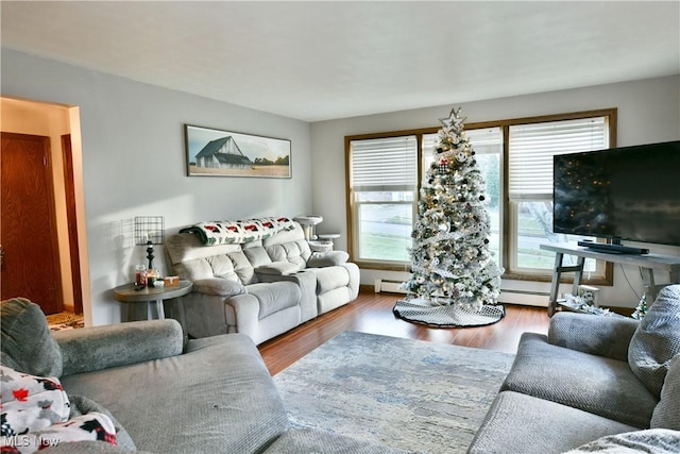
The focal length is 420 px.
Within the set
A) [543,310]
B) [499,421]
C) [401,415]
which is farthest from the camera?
[543,310]

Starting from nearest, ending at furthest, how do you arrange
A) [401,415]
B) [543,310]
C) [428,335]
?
[401,415] < [428,335] < [543,310]

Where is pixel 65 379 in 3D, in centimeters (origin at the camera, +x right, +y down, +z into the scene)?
(-133, 74, 203)

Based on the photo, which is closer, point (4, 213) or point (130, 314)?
point (130, 314)

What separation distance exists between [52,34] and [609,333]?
3.80 m

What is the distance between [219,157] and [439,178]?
7.97 ft

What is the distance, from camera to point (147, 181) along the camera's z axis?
3.93 metres

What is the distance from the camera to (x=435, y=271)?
452cm

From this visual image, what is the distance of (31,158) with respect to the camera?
15.0 feet

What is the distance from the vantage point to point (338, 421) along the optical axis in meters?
2.52

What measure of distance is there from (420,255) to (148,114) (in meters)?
3.08

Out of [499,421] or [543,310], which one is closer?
[499,421]

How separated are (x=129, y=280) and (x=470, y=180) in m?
3.48

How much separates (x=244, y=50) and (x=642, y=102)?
13.0 ft

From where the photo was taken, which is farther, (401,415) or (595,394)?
(401,415)

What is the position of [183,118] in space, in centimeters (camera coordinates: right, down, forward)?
(-159, -110, 426)

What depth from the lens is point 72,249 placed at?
474 cm

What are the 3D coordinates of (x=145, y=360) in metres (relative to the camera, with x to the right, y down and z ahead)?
(-1.05, 0.72, 2.26)

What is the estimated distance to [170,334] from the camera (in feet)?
7.77

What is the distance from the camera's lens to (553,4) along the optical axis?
7.99 feet

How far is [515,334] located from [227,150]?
359 cm

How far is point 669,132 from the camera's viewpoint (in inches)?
164

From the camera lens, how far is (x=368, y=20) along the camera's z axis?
2576 millimetres
